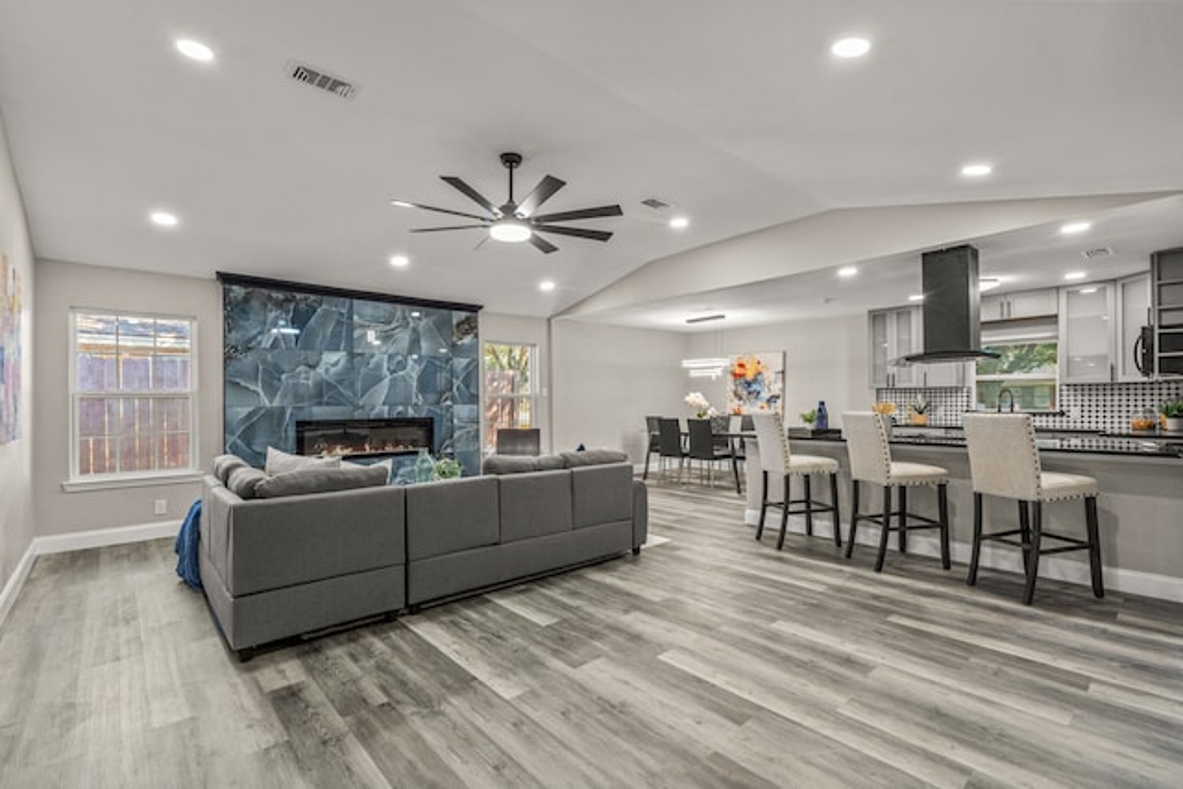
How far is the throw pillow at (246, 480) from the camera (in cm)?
300.8
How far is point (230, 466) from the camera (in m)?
3.65
